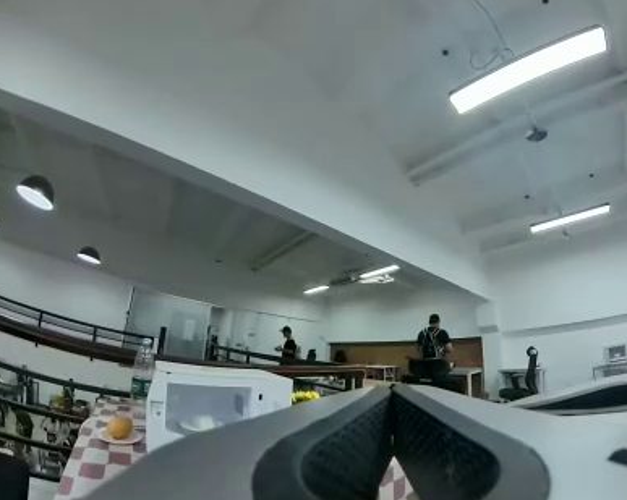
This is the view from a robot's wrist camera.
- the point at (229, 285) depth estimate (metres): 6.35
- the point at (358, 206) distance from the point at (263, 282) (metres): 4.74
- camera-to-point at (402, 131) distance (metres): 2.75
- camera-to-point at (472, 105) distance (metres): 1.43
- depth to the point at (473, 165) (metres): 2.78
